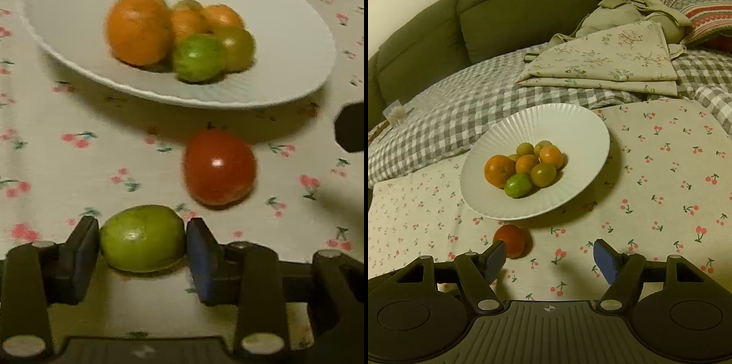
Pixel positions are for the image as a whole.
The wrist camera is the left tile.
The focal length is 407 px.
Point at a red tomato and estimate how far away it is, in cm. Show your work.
Pixel: (218, 167)
Endpoints: (182, 169), (256, 169)
Span in pixels = 256 − 182 = 74 px
Actual span ≈ 3.6 cm
Depth = focal length × actual span / span in pixels = 407 × 3.6 / 74 = 19.8 cm
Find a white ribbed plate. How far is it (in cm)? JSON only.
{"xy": [67, 4], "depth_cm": 26.5}
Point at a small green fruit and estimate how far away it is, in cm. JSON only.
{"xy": [142, 237], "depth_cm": 14.2}
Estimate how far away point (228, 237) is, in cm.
18.4
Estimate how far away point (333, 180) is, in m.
0.215
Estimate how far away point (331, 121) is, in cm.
25.3
